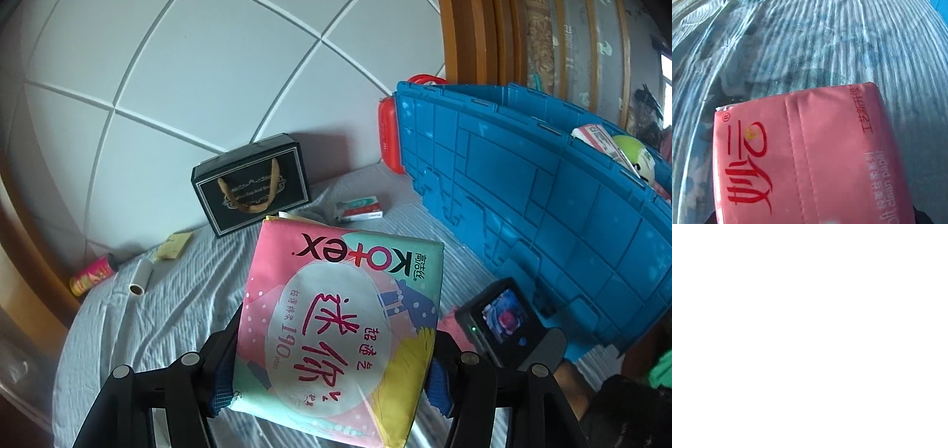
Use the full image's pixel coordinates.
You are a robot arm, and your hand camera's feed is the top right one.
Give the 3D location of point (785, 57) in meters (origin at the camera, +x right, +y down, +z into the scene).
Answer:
(-0.024, -0.056, 0.177)

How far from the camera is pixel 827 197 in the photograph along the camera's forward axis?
0.065 metres

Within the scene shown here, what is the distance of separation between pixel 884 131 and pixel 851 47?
12.8cm

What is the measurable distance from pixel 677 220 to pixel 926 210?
0.681 feet

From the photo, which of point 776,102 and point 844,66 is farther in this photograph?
point 844,66

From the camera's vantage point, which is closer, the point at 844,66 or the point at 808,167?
the point at 808,167

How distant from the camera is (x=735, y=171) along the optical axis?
73 mm

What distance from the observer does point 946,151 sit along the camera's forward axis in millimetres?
119

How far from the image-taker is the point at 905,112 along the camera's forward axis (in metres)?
0.139

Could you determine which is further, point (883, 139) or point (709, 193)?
point (709, 193)

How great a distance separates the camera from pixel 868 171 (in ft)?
0.224

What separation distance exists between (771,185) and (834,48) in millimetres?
151

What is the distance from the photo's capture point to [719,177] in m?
0.072

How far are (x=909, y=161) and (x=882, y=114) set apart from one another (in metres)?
0.066

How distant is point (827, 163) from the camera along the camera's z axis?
7.2 centimetres

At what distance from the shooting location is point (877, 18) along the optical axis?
0.678 ft

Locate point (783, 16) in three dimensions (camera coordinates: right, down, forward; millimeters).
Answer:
(-36, -128, 216)

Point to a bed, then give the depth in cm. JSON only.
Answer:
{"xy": [818, 39], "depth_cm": 18.7}
